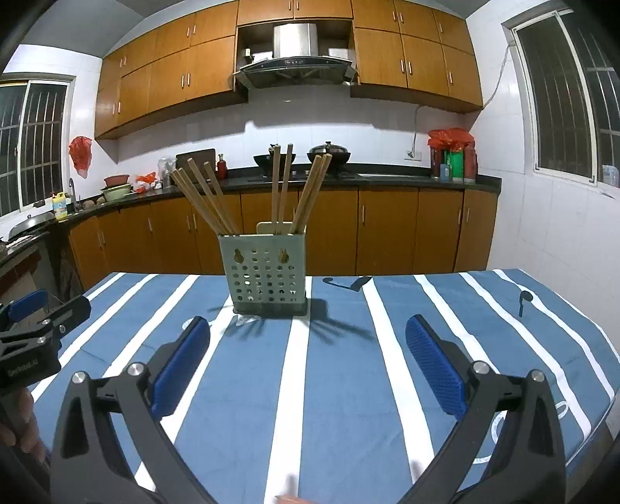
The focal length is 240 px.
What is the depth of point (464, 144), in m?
1.601
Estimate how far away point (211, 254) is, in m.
1.661
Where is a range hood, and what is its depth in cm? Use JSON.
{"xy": [295, 63], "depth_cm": 129.1}
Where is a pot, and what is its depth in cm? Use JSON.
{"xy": [339, 152], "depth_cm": 156.8}
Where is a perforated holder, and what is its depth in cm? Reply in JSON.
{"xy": [263, 264], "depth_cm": 36.6}
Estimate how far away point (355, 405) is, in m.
0.225
